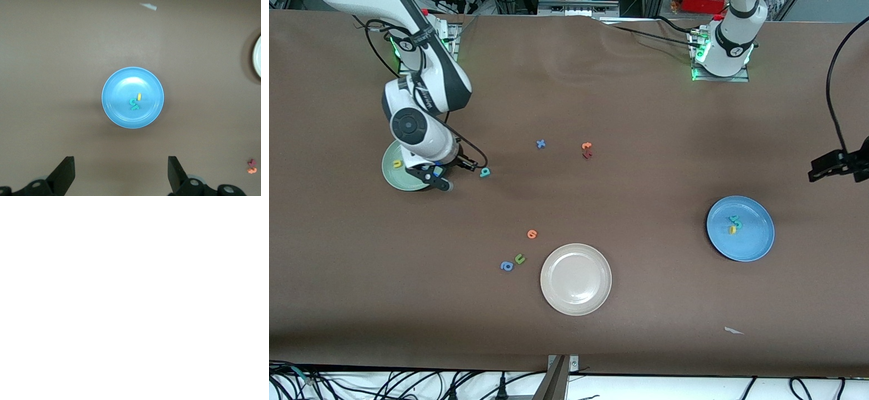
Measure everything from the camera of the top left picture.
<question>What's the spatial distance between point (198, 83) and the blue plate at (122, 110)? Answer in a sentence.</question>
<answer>Taking depth into account, point (198, 83) and the blue plate at (122, 110) are 26.8 cm apart.</answer>
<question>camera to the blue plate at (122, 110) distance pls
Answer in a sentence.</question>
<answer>The blue plate at (122, 110) appears at a camera distance of 52.3 cm.</answer>
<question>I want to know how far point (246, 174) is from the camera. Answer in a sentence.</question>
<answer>Point (246, 174) sits 58.4 cm from the camera.</answer>
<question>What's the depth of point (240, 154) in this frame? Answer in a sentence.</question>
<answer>Measured from the camera, point (240, 154) is 57.0 cm away.</answer>
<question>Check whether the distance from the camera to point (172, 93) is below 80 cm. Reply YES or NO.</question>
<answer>YES.</answer>
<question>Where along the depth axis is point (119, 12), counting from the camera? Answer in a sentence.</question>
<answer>Point (119, 12) lies at roughly 48.1 cm from the camera.</answer>
